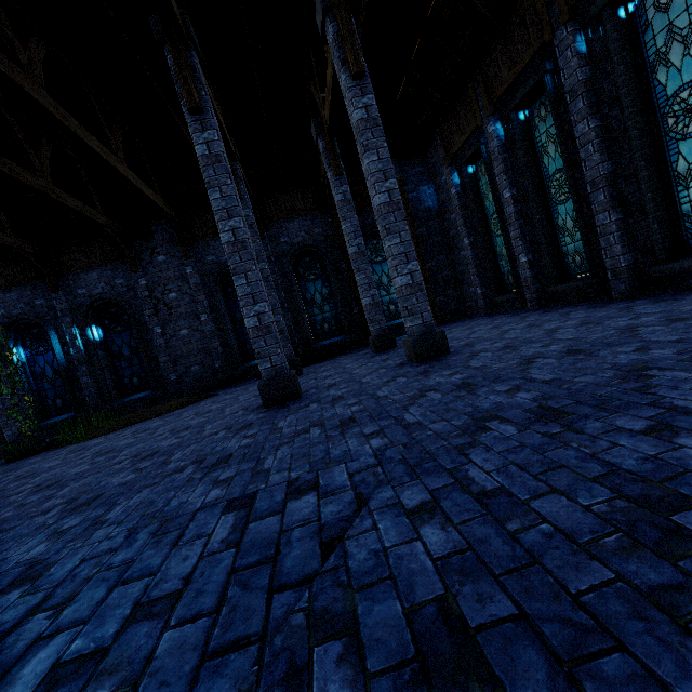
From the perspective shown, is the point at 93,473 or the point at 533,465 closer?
the point at 533,465

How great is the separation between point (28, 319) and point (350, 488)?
16.0 meters

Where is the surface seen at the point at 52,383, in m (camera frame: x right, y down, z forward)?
(-11.63, 1.48, 13.70)

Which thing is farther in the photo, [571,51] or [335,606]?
[571,51]

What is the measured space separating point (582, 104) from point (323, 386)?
7903 millimetres

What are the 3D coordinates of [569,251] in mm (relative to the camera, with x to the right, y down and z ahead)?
(5924, -2510, 9180)

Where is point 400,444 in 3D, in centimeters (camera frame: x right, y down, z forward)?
(47, 85, 297)

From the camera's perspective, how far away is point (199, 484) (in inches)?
133

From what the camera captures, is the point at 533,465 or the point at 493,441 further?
the point at 493,441

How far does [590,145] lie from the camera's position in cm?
720

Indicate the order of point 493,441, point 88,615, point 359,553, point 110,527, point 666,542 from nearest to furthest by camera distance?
point 666,542 < point 359,553 < point 88,615 < point 493,441 < point 110,527

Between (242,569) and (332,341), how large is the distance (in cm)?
1232

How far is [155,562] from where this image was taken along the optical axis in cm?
221

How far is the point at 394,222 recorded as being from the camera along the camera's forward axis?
6727mm

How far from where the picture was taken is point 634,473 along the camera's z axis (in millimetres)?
1745

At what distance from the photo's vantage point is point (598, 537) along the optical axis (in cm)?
141

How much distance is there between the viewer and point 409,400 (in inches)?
168

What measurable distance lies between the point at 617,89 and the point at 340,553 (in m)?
9.33

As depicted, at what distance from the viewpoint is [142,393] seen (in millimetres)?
13984

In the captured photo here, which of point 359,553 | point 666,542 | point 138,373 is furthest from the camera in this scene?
point 138,373

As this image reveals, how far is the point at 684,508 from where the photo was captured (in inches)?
56.4

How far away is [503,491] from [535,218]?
9.79m

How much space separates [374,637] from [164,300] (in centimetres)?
1465
